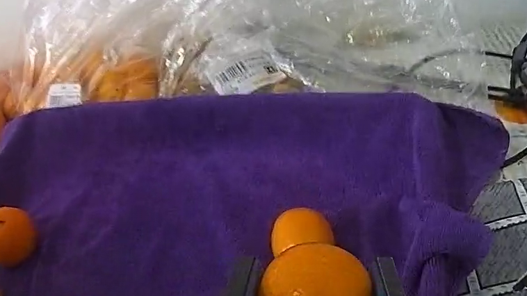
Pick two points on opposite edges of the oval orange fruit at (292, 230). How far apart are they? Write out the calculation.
Real span ≈ 3.0 cm
Endpoints: (270, 235), (329, 223)
Apparent span = √((329 - 270)² + (235 - 223)²) = 60 px
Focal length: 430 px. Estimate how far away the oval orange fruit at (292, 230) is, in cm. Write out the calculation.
Depth = focal length × real span / apparent span = 430 × 3.0 / 60 = 21.5 cm
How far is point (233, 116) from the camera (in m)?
0.283
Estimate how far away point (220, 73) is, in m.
0.308
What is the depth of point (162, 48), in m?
0.359
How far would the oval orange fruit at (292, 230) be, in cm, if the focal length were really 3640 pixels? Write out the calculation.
Depth = focal length × real span / apparent span = 3640 × 3.0 / 60 = 182.0 cm
